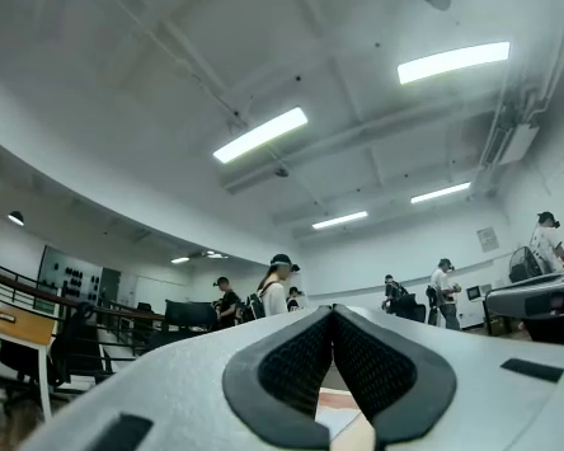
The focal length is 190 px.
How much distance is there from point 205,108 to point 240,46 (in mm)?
1032

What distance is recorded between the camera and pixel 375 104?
7.228 feet

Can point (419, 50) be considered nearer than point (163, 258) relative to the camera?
Yes

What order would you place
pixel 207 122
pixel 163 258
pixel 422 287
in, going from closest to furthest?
pixel 207 122 < pixel 422 287 < pixel 163 258

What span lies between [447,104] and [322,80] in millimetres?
1888

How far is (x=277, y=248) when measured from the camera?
4.94 metres

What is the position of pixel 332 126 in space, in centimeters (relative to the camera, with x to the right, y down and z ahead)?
(72.4, -153.1, 265.5)

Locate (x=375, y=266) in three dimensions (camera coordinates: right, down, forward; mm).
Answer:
(2311, 1069, 4427)

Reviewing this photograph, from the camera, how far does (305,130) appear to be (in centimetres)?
277.8

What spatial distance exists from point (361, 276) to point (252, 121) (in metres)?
4.24

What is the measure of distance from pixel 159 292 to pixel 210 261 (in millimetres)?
2070

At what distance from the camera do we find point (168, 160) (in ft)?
9.73

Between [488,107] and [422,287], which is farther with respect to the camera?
[422,287]

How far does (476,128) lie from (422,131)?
1.12 meters

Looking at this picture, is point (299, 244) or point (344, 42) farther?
point (299, 244)

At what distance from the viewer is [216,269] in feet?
22.36

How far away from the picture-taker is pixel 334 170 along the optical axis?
3.46m

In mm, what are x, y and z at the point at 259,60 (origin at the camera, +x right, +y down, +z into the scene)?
(-368, -1975, 1909)

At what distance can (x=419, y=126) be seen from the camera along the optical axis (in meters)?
2.05

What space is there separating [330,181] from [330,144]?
1010mm

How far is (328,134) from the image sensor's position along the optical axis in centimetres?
279.8

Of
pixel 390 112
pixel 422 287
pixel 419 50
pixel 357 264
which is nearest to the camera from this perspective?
pixel 419 50

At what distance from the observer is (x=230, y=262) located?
6651 mm
